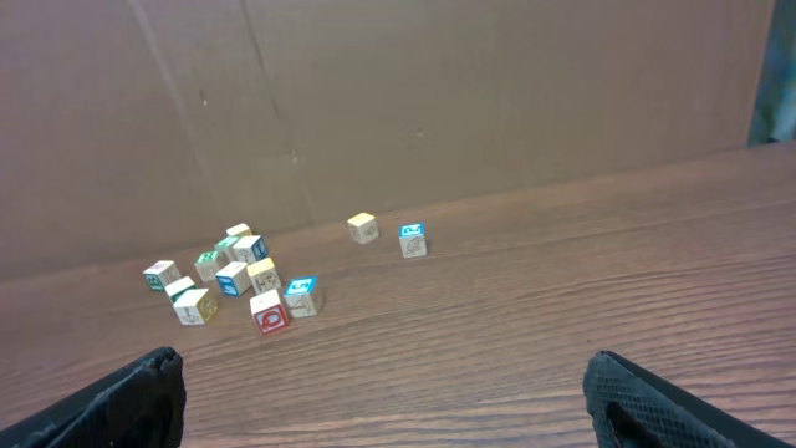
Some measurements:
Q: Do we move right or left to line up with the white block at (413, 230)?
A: Right
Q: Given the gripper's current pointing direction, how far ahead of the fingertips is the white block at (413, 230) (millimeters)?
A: Around 363 mm
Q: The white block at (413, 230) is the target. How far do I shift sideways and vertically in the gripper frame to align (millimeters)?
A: 20 mm right, then 139 mm down
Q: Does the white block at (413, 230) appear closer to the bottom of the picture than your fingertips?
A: No
